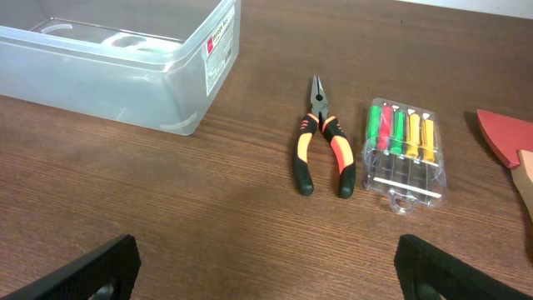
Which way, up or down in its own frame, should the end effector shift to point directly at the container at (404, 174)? down
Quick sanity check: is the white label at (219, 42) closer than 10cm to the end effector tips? no
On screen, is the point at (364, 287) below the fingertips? yes
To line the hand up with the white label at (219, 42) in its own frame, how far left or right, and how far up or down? left: 4.5cm, up: 5.6cm
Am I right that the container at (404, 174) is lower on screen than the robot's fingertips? no
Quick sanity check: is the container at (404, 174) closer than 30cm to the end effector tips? yes
